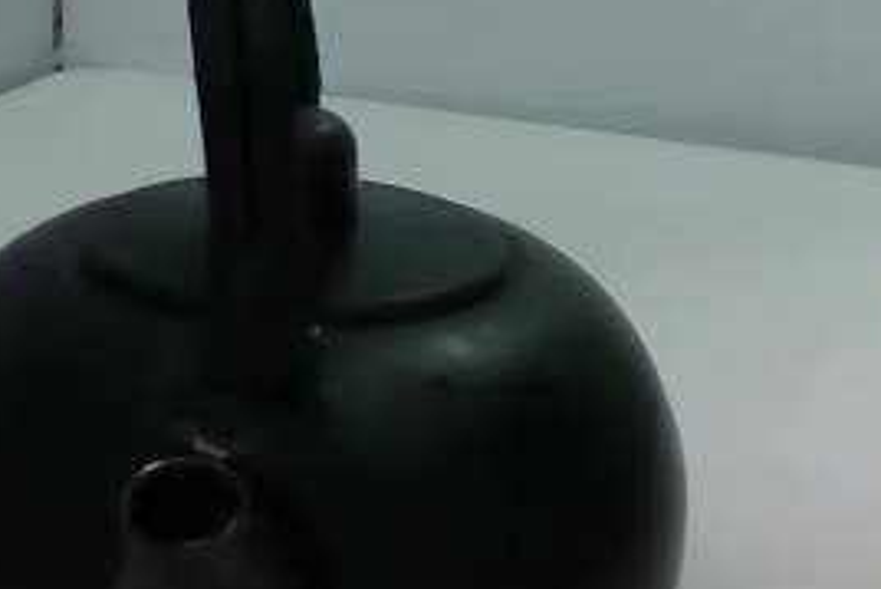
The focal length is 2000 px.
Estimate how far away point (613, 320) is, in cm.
33.8
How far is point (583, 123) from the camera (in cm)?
77.0
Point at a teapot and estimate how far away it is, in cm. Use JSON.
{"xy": [284, 465], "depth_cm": 28.7}
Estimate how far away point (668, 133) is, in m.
0.759
